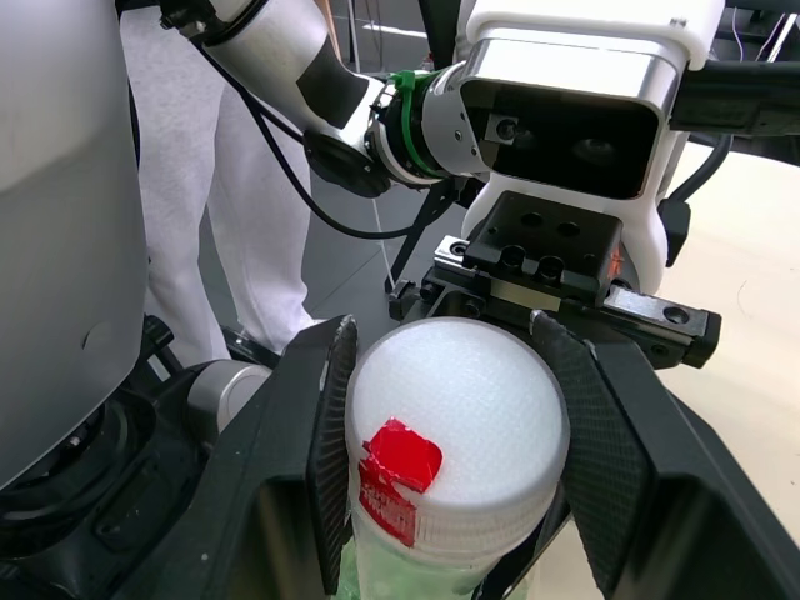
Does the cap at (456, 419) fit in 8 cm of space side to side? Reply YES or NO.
YES

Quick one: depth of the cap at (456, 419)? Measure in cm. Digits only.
7.8

